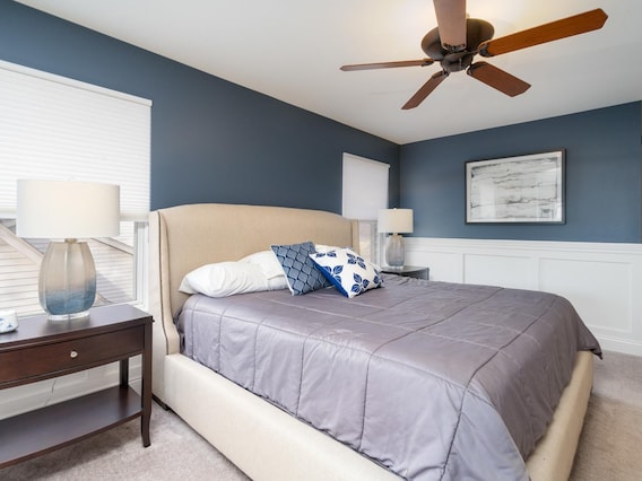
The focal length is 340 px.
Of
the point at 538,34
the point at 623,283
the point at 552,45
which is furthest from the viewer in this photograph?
the point at 623,283

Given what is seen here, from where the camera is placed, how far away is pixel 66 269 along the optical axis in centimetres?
175

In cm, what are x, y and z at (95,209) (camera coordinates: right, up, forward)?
(-112, 15, 172)

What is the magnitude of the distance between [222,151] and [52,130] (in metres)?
1.14

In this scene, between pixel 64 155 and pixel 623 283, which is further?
pixel 623 283

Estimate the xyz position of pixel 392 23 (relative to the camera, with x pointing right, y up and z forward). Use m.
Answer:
(0.45, 1.35, 2.07)

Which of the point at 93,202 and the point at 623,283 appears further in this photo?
the point at 623,283

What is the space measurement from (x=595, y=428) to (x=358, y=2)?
2.87m

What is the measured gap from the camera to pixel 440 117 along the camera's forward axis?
3.80 meters

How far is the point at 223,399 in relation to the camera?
1.70m

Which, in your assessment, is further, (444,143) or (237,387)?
(444,143)

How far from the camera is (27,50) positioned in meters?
2.04

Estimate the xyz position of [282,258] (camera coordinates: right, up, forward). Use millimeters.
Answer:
(-281, -128, 2479)

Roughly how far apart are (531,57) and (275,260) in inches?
96.0

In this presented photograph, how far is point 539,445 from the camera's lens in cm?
122

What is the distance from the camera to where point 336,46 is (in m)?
2.37

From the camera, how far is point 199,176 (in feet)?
9.26

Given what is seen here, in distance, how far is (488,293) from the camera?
2.36m

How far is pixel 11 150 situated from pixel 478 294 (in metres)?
3.02

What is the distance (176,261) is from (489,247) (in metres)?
3.56

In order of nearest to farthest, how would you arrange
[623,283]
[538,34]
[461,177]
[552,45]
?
[538,34] < [552,45] < [623,283] < [461,177]

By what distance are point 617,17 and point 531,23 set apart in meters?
0.48

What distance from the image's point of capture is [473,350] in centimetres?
122
